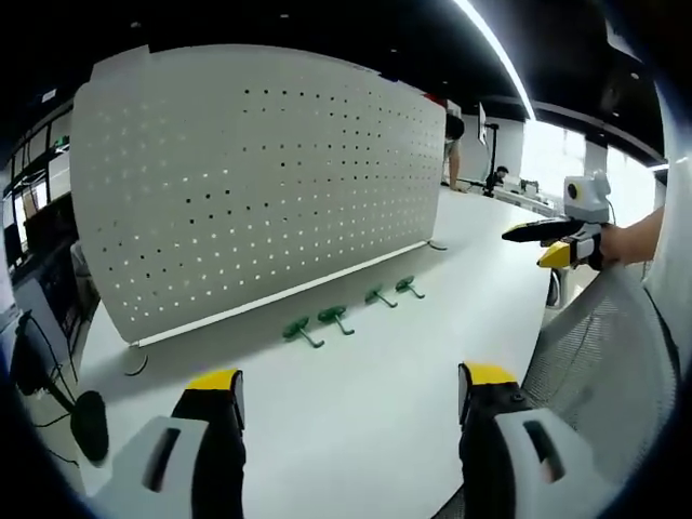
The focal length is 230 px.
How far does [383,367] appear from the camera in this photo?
0.247 m

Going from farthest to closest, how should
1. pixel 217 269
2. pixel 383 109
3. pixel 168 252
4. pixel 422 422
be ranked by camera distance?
1. pixel 383 109
2. pixel 217 269
3. pixel 168 252
4. pixel 422 422

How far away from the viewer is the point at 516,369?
0.725ft

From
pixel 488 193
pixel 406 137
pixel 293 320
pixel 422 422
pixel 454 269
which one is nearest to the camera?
pixel 422 422

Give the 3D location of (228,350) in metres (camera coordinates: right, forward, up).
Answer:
(-0.154, 0.251, -0.112)

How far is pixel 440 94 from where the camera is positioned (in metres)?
3.449

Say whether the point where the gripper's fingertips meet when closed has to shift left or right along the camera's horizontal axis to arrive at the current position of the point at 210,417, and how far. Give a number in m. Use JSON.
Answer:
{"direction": "left", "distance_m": 0.048}

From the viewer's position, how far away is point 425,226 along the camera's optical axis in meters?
0.564

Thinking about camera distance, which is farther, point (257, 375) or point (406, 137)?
point (406, 137)

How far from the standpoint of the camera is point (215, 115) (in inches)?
7.54

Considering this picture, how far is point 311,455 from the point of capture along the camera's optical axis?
0.486 ft

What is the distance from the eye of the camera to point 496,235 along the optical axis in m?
0.716

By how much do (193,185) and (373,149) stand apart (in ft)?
0.958

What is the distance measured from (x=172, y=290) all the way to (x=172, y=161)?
0.538 feet

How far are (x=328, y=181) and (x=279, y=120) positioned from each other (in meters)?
0.121

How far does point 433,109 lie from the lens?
16.35 inches

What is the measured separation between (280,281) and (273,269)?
0.026 m

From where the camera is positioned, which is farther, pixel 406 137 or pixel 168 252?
pixel 406 137

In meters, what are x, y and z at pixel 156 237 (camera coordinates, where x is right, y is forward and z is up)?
(-0.231, 0.201, 0.032)

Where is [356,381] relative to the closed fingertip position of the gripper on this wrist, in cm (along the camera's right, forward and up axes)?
(1.1, 10.5, -7.9)

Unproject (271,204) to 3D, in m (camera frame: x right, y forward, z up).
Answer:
(-0.104, 0.292, 0.081)

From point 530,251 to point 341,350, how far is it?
2.380 ft

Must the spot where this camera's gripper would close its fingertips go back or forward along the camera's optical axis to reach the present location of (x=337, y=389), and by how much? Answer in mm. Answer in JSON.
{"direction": "forward", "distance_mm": 94}

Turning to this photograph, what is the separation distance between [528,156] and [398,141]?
532.8 centimetres

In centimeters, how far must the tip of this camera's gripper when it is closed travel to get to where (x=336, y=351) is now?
15.5

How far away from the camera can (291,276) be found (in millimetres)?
360

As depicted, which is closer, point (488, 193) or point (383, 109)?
point (383, 109)
